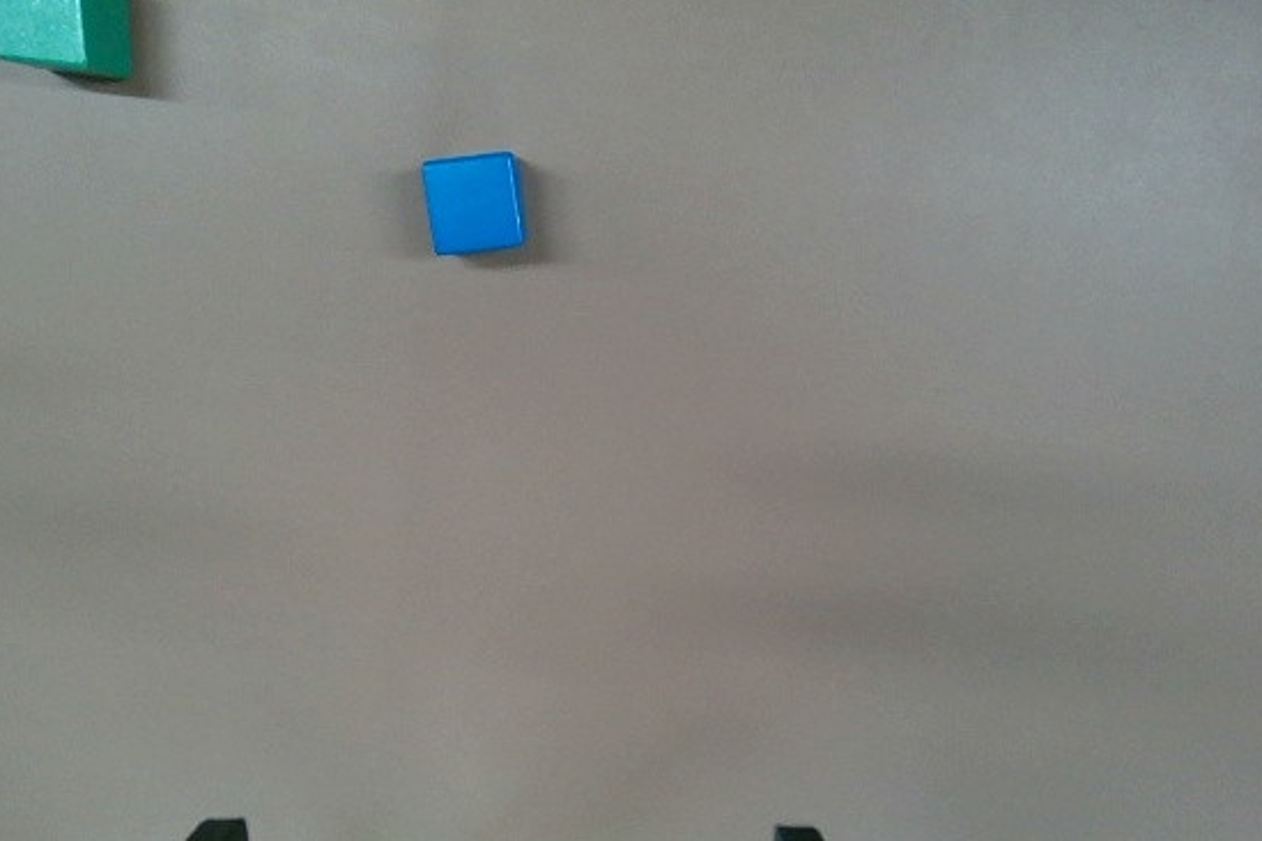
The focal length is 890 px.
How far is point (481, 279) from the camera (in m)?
0.54
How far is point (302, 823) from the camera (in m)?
0.69
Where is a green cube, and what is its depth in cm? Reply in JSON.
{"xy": [60, 19], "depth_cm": 45.1}
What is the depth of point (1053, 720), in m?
0.65
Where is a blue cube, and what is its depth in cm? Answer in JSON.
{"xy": [474, 196], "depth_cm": 48.1}
